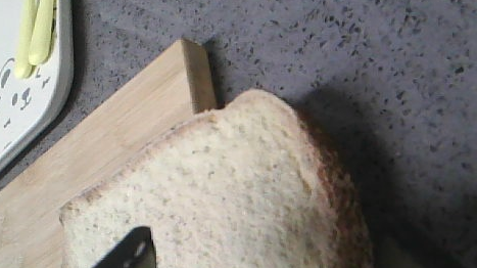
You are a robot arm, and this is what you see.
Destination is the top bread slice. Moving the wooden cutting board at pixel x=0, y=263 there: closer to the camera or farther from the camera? closer
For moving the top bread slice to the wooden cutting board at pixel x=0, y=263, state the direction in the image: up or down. down
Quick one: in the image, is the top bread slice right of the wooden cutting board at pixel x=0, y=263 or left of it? right
